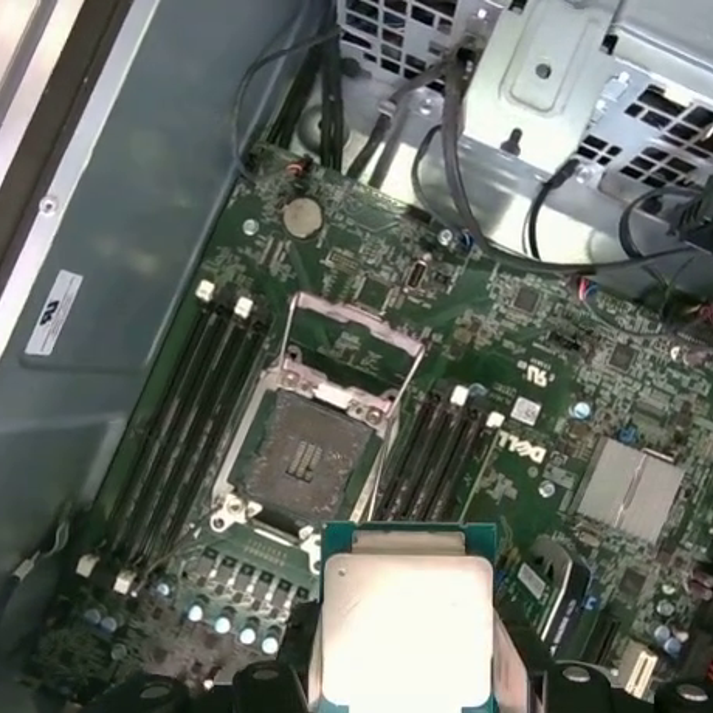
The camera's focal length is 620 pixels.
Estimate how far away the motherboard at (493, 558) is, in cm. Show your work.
Physical size ≈ 30.6 cm
Edge pixels: (137, 408), (687, 640)
Size in pixels = √((687 - 137)² + (640 - 408)²) = 597 px
Depth = focal length · physical size / size in pixels = 620 · 30.6 / 597 = 31.8 cm
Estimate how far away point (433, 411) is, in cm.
31.2
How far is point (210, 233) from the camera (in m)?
0.315
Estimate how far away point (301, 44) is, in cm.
30.0
